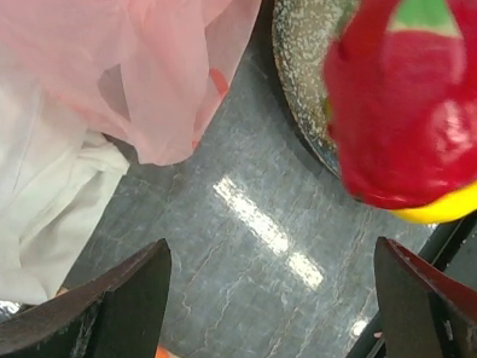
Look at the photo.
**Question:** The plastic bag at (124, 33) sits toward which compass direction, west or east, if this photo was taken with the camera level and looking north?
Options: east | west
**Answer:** west

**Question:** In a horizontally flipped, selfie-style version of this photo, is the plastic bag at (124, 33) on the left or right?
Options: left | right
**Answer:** right

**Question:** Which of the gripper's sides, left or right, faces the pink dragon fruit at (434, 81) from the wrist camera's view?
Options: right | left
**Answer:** right

